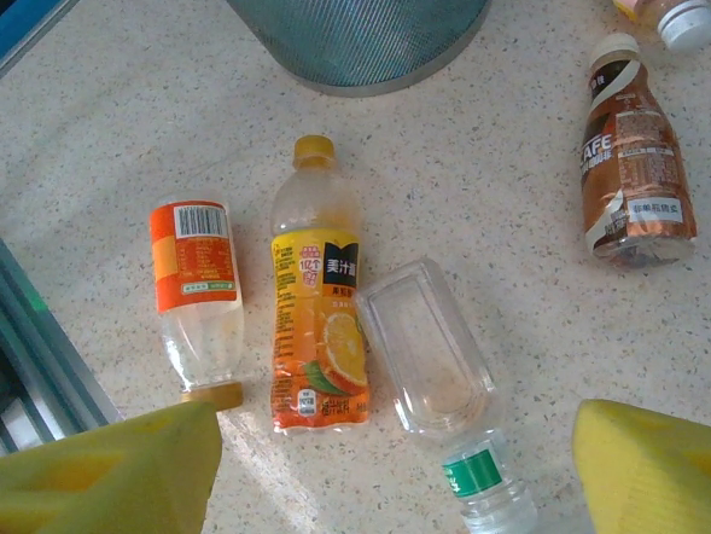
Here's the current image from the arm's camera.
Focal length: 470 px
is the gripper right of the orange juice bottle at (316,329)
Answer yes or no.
Yes
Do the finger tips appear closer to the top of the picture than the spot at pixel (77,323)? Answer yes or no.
No.
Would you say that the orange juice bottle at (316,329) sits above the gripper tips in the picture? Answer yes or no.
Yes.
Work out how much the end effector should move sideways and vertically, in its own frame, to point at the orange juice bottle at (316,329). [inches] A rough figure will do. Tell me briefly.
You'd move 2 inches to the left and 4 inches down.
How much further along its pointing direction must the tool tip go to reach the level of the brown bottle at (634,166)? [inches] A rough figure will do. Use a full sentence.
Moving straight along its axis, the tool tip reaches the level of the brown bottle at (634,166) after 8 inches.
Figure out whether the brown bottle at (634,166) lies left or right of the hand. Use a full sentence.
From the hand's current position, the brown bottle at (634,166) is to the right.
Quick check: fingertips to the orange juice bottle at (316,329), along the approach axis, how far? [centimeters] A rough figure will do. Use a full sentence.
In the gripper's forward direction, the gap from the tips to the orange juice bottle at (316,329) measures 17 centimeters.
